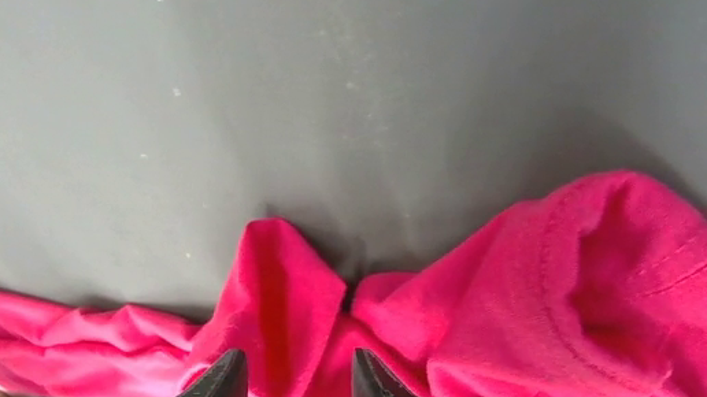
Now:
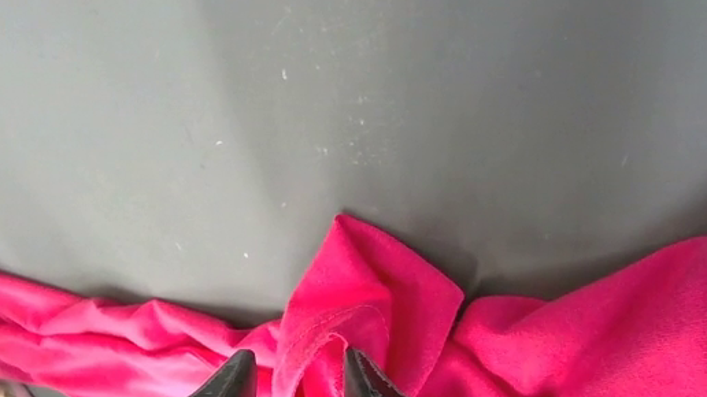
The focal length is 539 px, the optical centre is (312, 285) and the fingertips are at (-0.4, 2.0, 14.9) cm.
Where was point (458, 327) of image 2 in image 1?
[352, 305]
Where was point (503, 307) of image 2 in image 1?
[383, 282]
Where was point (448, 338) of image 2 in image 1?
[341, 317]
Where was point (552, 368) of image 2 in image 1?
[426, 333]
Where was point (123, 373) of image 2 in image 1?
[115, 376]
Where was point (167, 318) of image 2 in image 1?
[140, 320]
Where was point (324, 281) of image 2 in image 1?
[239, 280]
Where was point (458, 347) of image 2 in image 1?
[355, 322]
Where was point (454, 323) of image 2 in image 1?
[344, 303]
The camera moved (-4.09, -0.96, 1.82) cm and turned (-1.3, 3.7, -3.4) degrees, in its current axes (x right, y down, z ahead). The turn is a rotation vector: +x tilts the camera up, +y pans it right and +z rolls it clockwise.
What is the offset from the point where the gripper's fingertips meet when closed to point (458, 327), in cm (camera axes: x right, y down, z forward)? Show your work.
Same point in image 1: (352, 305)
Lens distortion: small
Without the rotation = (352, 305) rotated by (1.3, -3.7, 3.4) degrees = (316, 294)
Disparity in x = 316 - 458 = -142 px
Pixels from centre = 316 - 312 = 4 px
Depth = (focal length · move right - pixels from centre · move ahead) / disparity = (539 · (-4.09) - 4 · 1.82) / (-142) = (-2204.51 - 7.28) / (-142) = -2211.79 / (-142) = 15.6 cm
Right of the camera = (x - centre x) · depth / focal length = (458 - 312) · 15.6 / 539 = 4.2 cm
Down from the camera = (y - centre y) · depth / focal length = (327 - 285) · 15.6 / 539 = 1.2 cm
Offset = (right, down, depth) - fingertips = (4.2, 1.2, 15.6) - (-0.4, 2.0, 14.9) = (4.6, -0.8, 0.7) cm
If I closed now, would that point be between the fingertips? maybe
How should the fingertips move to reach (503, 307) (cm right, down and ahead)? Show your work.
Same point in image 1: (383, 282)
Lens distortion: small
Without the rotation = (383, 282) rotated by (1.3, -3.7, 3.4) degrees = (348, 273)
Disparity in x = 348 - 503 = -155 px
Pixels from centre = 348 - 312 = 36 px
Depth = (focal length · move right - pixels from centre · move ahead) / disparity = (539 · (-4.09) - 36 · 1.82) / (-155) = (-2204.51 - 65.52) / (-155) = -2270.03 / (-155) = 14.6 cm
Right of the camera = (x - centre x) · depth / focal length = (503 - 312) · 14.6 / 539 = 5.2 cm
Down from the camera = (y - centre y) · depth / focal length = (307 - 285) · 14.6 / 539 = 0.6 cm
Offset = (right, down, depth) - fingertips = (5.2, 0.6, 14.6) - (-0.4, 2.0, 14.9) = (5.6, -1.4, -0.3) cm
If I closed now, would that point be between the fingertips? no
